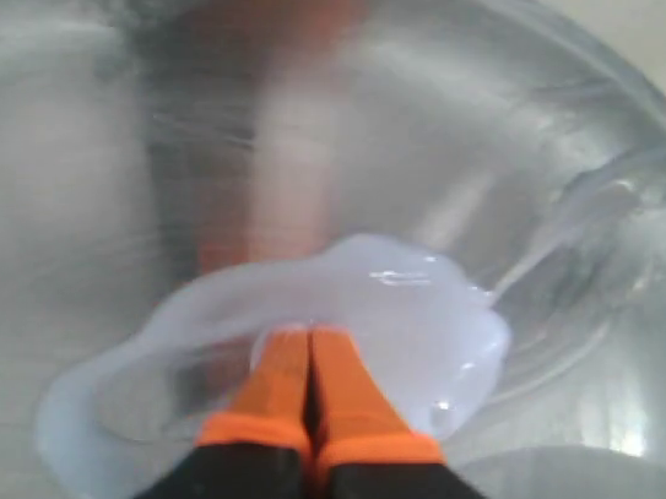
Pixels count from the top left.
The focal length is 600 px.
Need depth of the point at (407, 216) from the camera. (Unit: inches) 4.7
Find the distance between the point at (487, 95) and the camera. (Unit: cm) 11.1
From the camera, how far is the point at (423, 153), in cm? 11.5
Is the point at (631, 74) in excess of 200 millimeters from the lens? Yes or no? no
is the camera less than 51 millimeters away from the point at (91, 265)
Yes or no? no
